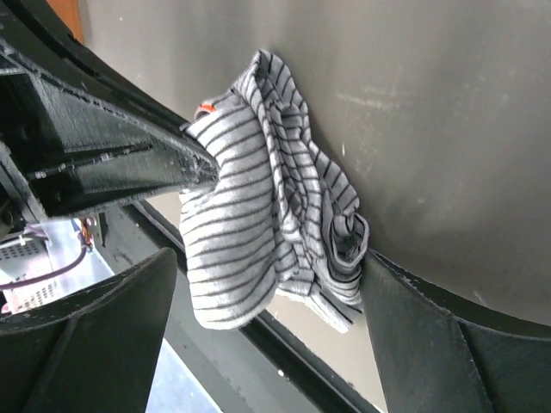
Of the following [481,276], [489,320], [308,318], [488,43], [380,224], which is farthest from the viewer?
[308,318]

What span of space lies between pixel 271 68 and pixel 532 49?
0.317ft

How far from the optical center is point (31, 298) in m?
0.79

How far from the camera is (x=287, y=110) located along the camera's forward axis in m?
0.15

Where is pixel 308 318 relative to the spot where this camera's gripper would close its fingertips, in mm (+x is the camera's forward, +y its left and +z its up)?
(43, -23, -42)

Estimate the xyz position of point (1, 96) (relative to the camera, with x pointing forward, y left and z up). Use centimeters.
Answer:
(12.2, 10.1, 4.1)

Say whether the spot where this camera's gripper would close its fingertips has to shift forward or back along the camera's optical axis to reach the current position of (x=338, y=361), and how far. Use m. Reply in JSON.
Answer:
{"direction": "forward", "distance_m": 0.036}

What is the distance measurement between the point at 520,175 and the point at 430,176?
27mm

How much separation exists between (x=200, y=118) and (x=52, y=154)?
2.53 inches

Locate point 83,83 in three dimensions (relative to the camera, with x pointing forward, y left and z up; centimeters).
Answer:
(12.7, 7.3, 4.8)

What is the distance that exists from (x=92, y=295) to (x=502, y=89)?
130mm

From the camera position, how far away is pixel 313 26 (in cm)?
13.5

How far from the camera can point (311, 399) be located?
0.21 m

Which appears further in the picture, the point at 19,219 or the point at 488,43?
the point at 19,219

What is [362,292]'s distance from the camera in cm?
14.2

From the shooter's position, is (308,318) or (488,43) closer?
(488,43)

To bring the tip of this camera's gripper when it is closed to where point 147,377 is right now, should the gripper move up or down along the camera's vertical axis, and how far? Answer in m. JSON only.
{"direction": "down", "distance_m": 0.037}

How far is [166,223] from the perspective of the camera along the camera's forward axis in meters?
0.30

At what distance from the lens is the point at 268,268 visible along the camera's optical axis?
15.5cm

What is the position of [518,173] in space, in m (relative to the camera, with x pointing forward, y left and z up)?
(0.101, -0.074, 0.011)

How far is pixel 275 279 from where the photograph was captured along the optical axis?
0.16 metres

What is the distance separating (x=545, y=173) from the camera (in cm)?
9.7

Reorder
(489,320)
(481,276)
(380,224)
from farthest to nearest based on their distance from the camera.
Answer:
(380,224), (481,276), (489,320)

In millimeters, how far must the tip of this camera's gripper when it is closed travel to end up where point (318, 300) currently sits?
32

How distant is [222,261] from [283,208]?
1.38 inches

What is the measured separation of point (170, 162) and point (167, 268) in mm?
49

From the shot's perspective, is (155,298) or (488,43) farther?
(155,298)
